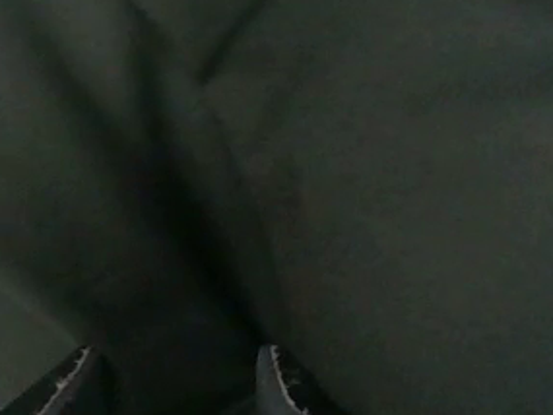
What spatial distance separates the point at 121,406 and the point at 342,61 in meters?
0.07

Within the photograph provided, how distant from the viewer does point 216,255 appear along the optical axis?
13.3 cm

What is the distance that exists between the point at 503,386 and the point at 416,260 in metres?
0.03

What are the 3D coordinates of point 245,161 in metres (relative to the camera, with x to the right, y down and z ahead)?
(-0.005, -0.007, 0.127)

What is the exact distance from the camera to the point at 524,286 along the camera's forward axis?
0.415 ft

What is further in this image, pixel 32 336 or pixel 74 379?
pixel 32 336

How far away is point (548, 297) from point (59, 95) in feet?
0.29

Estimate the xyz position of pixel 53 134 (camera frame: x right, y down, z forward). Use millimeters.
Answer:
(-38, -12, 128)

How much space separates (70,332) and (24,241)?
2.0cm

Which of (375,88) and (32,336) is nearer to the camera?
(375,88)

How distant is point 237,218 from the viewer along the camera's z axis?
5.15 inches

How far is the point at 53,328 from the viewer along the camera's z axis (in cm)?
14.2

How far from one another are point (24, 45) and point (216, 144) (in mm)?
36

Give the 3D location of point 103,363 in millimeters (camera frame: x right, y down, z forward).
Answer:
(-31, 28, 134)

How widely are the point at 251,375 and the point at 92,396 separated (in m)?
0.03

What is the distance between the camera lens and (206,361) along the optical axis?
13.9 centimetres

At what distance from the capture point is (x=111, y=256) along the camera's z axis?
0.440ft

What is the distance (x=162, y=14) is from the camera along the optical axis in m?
0.12

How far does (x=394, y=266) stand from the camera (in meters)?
0.13

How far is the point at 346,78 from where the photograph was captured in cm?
12.1
